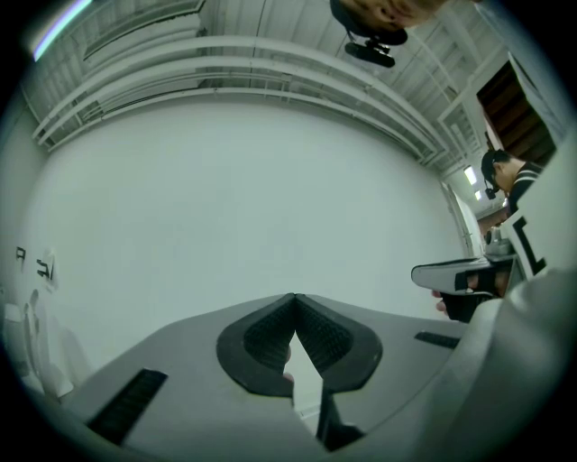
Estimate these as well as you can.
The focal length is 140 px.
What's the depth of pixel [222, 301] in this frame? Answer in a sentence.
Its depth is about 41.0cm.

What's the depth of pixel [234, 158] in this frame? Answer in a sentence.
Its depth is about 62.6cm.

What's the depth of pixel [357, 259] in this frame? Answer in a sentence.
Its depth is about 59.4cm.

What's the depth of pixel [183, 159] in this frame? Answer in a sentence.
Its depth is about 55.0cm.

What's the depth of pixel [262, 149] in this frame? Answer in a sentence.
Its depth is about 69.2cm.

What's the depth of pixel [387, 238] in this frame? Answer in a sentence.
Its depth is about 69.1cm.

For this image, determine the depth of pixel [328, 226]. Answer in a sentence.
It's 61.8cm away.

